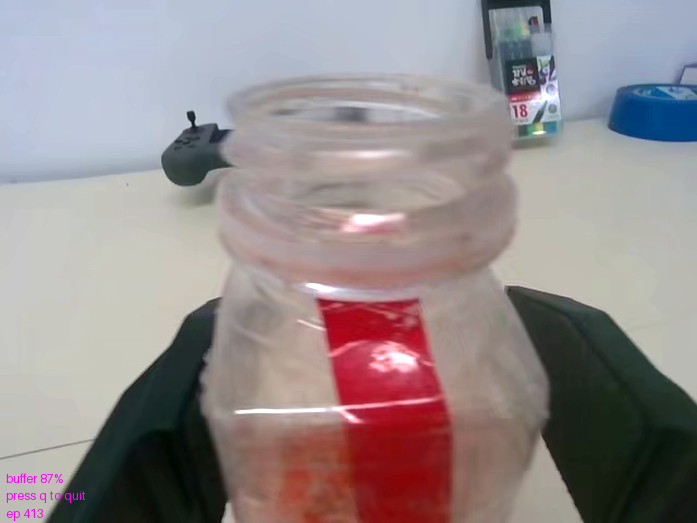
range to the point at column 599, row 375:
6.5 cm
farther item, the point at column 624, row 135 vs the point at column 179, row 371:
The point at column 624, row 135
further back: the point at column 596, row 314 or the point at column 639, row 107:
The point at column 639, row 107
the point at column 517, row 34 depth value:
49.2 cm
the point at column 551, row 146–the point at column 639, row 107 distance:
11.6 cm
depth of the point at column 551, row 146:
51.5 cm
